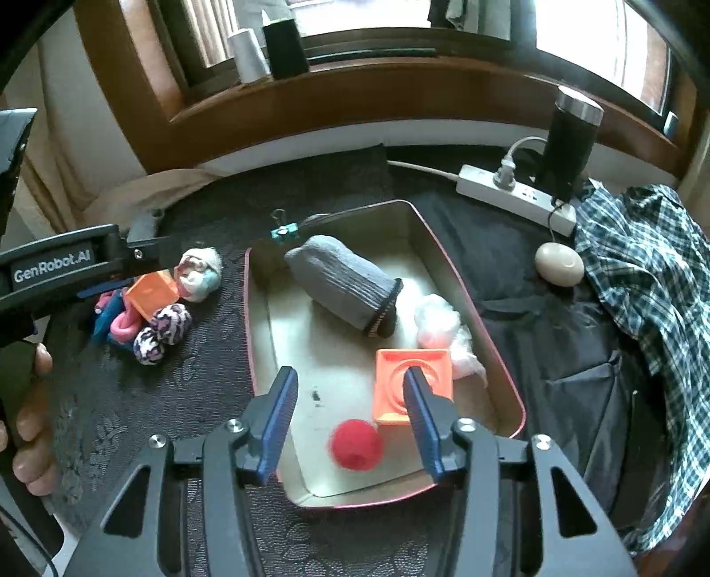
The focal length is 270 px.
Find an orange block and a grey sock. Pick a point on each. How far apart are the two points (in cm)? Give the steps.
Orange block: pixel (392, 385), depth ≈ 17.8 cm
Grey sock: pixel (341, 284), depth ≈ 22.9 cm
Gap across the image ≈ 7.9 cm
Depth gap = 22.9 − 17.8 = 5.1 cm
Distance = √(gap across the image² + depth gap²) = √(7.9² + 5.1²) = 9.4 cm
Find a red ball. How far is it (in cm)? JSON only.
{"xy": [356, 445], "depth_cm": 17.3}
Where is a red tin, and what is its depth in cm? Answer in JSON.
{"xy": [505, 377], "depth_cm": 16.4}
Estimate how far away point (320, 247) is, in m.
0.23
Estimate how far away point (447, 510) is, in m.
0.17
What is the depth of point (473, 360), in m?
0.18
